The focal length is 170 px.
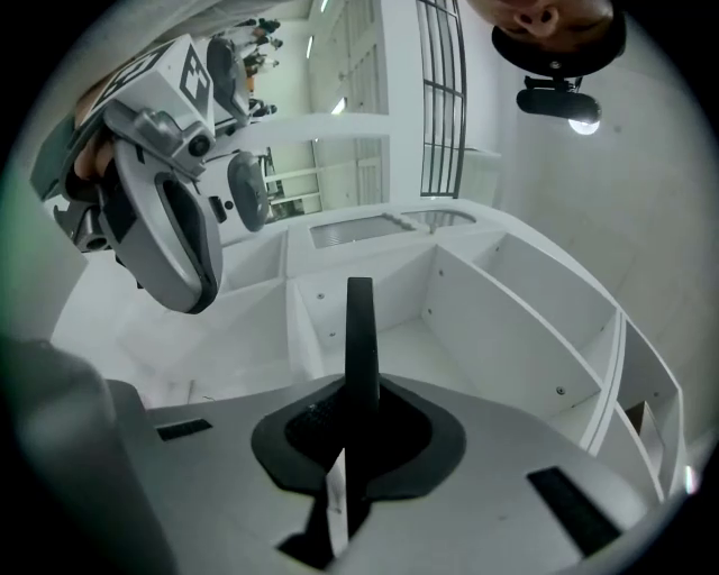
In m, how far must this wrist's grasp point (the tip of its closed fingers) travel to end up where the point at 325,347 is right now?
0.375

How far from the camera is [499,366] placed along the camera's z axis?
265 mm

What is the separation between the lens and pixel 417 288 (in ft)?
1.435

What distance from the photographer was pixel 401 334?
0.483 meters

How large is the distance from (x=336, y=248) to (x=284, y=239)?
0.205 metres

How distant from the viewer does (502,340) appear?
0.833 feet

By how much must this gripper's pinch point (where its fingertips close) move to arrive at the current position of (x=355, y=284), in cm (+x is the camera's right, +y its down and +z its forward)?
(0.4, -5.5, 0.5)

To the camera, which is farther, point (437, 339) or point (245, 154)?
point (245, 154)

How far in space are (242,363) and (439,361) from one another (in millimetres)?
521

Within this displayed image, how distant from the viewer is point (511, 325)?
0.232m

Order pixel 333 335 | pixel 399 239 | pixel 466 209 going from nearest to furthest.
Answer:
pixel 399 239 → pixel 333 335 → pixel 466 209

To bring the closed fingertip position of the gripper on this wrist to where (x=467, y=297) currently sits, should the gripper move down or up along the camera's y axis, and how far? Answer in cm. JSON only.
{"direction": "up", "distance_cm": 3.2}

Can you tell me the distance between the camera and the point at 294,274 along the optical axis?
29.5cm

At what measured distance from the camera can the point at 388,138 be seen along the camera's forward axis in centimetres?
171.7

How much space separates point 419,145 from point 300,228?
2401mm

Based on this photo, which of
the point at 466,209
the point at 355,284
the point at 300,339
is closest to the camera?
the point at 355,284

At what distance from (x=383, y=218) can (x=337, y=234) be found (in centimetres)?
18.4

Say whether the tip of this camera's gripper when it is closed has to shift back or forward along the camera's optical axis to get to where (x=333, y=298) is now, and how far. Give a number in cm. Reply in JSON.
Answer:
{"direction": "forward", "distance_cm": 24.9}

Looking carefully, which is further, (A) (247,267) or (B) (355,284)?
(A) (247,267)

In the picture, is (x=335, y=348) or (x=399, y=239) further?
(x=335, y=348)

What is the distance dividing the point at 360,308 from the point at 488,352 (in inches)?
13.64

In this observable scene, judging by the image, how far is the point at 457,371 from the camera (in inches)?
14.80

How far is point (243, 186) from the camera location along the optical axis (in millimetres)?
778

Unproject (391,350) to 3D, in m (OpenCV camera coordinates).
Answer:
(0.086, 0.175, 0.445)

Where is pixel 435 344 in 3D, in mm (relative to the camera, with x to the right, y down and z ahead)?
(212, 162, 445)

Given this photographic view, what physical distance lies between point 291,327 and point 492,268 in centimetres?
67.5

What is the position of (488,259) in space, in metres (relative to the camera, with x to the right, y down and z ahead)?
(0.441, -0.093, 0.502)
